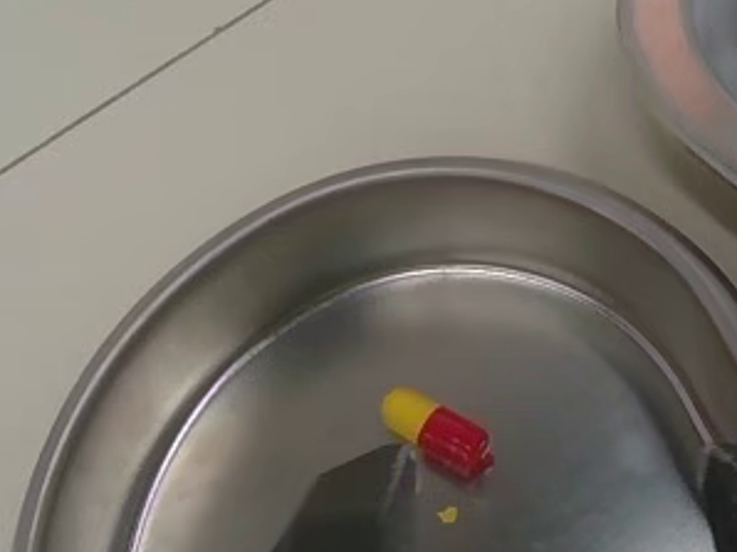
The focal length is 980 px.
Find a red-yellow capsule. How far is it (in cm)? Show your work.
Position in the image: (451, 439)
Edges: (384, 404), (492, 464)
Apparent span = √((492 - 384)² + (464 - 404)²) = 124 px
Actual span ≈ 1.9 cm
Depth = focal length · actual span / apparent span = 980 · 1.9 / 124 = 15.0 cm
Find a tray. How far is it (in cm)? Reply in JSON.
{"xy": [510, 290], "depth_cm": 16.4}
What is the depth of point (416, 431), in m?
0.152
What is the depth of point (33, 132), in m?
0.199
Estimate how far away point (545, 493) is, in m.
0.150
